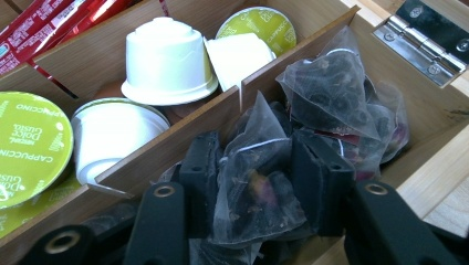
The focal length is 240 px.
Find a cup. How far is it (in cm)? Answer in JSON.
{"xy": [172, 80], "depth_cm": 11.6}
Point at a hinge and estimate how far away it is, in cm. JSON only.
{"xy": [423, 35], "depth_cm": 10.7}
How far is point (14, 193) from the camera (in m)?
0.097
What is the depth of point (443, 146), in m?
0.090
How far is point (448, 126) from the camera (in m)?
0.108
